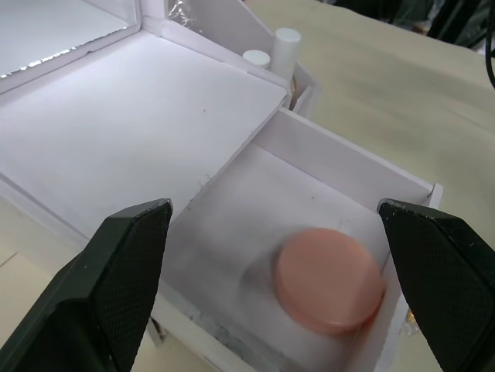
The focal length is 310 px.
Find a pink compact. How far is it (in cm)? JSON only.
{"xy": [329, 283], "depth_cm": 15.0}
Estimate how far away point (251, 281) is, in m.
0.165
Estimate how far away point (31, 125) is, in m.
0.163
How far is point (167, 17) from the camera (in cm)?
22.2
